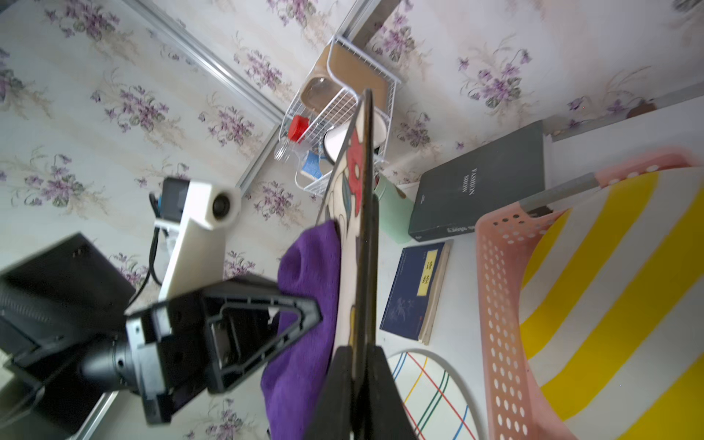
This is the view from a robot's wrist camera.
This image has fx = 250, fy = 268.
- the blue book seen at [414, 297] size along longest axis (millimetres): 185
- larger camera distance the dark book seen at [497, 175] or the cloth seen at [309, 269]: dark book
